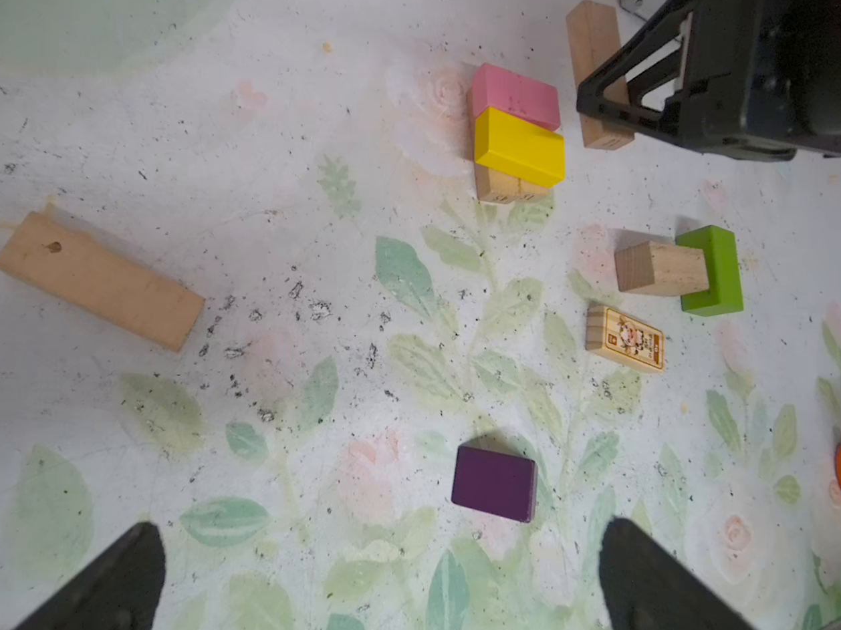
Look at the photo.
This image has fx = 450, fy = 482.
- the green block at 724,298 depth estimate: 33.9 cm.
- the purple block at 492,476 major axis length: 4.2 cm.
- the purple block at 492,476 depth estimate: 24.5 cm.
